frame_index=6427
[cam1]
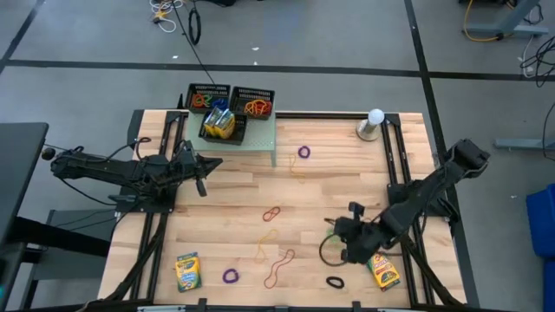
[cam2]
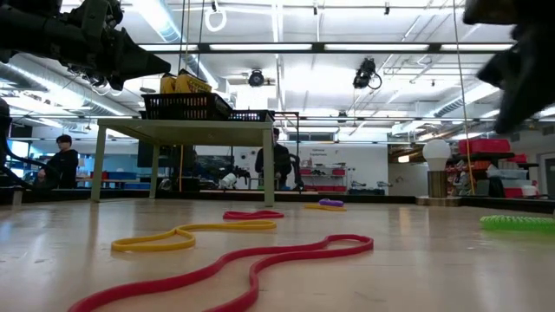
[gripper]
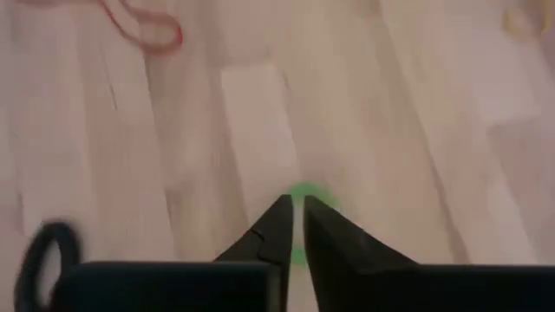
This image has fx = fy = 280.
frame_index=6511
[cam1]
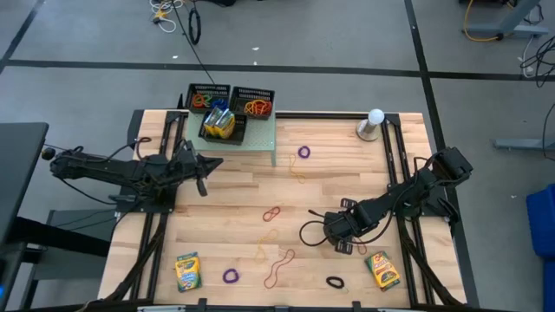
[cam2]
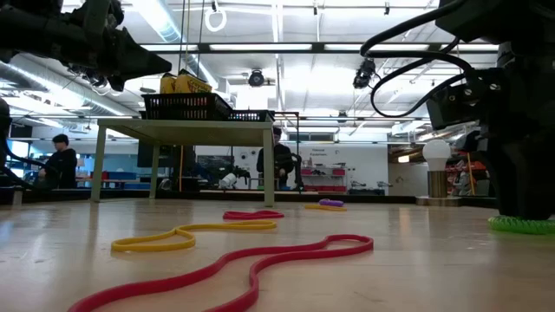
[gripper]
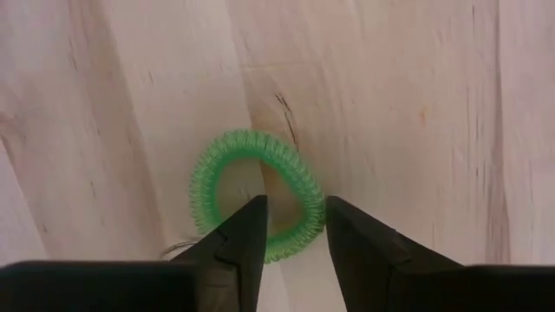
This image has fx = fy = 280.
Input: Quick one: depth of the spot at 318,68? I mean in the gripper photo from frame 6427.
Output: 21 cm.
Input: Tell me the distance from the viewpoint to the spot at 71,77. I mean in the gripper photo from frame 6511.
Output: 9 cm.
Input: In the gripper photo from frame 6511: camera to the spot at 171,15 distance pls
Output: 9 cm.
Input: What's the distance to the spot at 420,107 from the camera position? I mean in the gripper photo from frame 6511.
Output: 10 cm.
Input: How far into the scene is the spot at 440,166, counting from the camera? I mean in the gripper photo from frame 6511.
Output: 10 cm.
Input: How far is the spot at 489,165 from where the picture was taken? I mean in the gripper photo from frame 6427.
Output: 20 cm.
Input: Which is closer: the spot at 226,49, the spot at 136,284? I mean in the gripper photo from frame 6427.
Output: The spot at 136,284.
